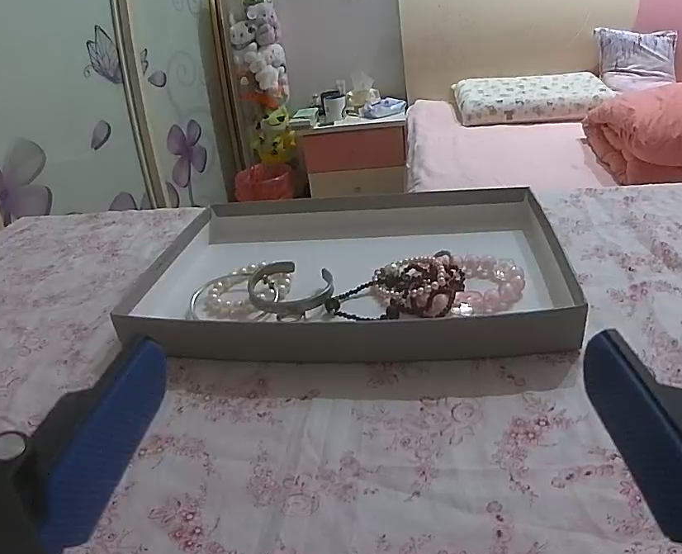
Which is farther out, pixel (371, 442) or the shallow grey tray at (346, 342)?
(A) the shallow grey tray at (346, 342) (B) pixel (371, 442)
A

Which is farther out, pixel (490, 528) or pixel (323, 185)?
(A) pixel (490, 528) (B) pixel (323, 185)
B

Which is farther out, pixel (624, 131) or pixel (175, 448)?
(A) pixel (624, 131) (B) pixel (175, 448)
A

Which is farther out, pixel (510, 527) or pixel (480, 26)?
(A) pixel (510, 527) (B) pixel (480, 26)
B

